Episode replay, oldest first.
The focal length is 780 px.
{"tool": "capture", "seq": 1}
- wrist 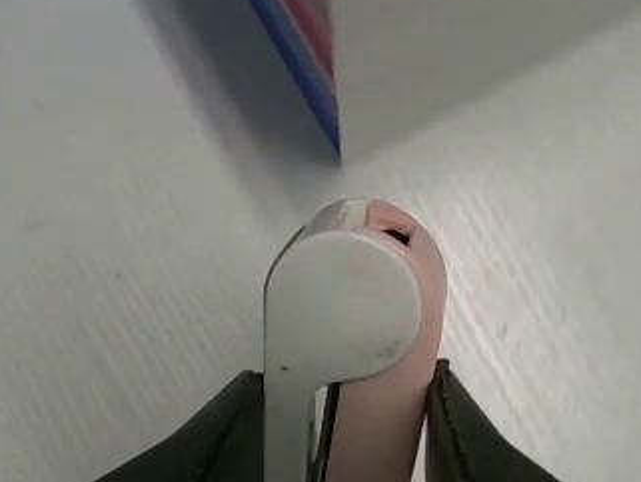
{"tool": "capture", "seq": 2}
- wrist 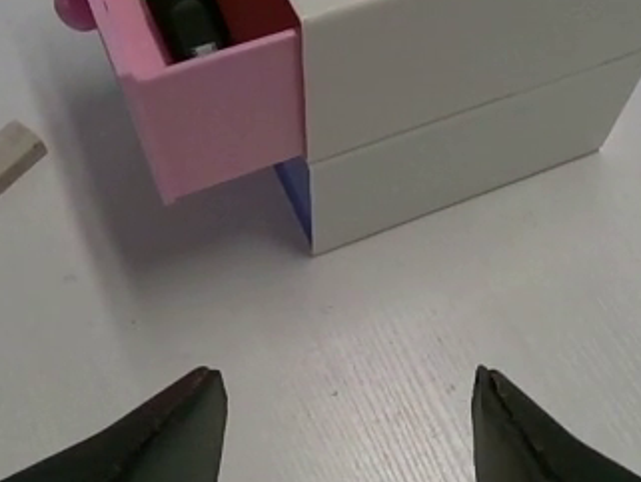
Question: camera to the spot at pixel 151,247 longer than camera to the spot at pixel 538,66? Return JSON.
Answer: {"result": true}

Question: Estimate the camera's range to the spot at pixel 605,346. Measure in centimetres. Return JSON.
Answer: {"result_cm": 36.5}

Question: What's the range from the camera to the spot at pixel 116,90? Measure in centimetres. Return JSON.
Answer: {"result_cm": 43.8}

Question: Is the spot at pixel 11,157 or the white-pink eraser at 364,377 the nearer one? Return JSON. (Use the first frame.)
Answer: {"result": "white-pink eraser at 364,377"}

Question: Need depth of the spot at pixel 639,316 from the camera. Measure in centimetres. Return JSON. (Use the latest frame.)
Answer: {"result_cm": 37.3}

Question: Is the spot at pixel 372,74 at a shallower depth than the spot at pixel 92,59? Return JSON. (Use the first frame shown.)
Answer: {"result": true}

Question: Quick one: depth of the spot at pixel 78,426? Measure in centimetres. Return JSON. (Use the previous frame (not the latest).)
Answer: {"result_cm": 30.1}

